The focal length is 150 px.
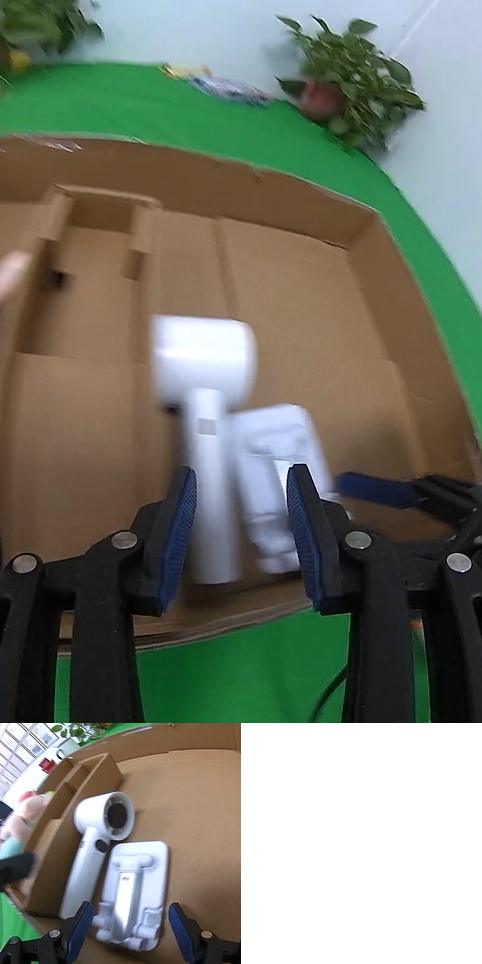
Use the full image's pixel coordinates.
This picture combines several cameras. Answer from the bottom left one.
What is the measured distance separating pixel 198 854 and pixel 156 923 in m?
0.07

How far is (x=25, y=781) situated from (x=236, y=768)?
2.37 meters

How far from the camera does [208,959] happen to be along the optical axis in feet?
0.13

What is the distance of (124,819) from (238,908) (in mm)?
145

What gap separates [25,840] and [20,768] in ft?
6.75

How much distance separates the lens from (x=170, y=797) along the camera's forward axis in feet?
0.57

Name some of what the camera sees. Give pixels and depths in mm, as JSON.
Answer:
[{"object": "box", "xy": [213, 799], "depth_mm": 142}, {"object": "stand", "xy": [136, 888], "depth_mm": 116}, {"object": "dryer", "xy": [100, 835], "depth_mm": 152}]

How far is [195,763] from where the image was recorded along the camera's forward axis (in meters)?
0.18

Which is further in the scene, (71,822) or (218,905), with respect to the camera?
(71,822)

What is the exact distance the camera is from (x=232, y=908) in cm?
8.5

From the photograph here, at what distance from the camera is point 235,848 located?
106 millimetres

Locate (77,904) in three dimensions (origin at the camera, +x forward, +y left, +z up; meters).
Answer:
(0.134, 0.044, -0.060)

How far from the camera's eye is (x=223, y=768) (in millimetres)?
156

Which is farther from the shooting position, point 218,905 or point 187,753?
point 187,753

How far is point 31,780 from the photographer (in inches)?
66.36

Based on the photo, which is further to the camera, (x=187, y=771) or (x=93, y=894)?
(x=187, y=771)

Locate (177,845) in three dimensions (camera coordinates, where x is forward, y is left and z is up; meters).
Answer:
(0.139, -0.057, -0.001)

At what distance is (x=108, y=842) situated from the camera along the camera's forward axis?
160 mm
